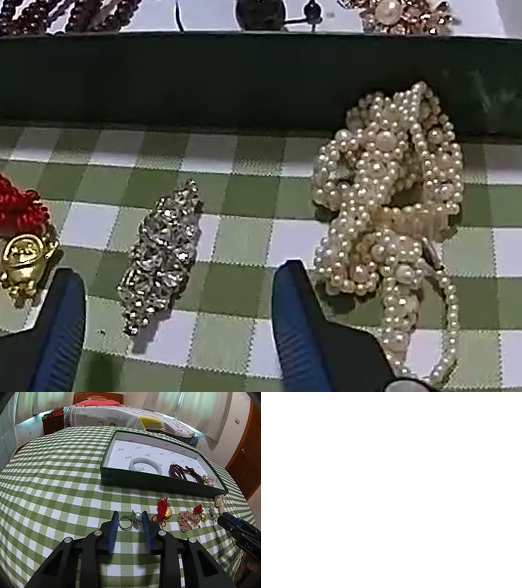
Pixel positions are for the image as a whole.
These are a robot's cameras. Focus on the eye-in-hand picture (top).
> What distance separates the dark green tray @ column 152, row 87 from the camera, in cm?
17.1 centimeters.
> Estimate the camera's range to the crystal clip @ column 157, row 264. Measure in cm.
Estimated at 14.4 centimeters.
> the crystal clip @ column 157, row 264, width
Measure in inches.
Close to 0.6 inches.
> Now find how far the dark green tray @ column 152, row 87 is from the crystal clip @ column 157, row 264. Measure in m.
The distance is about 0.053 meters.
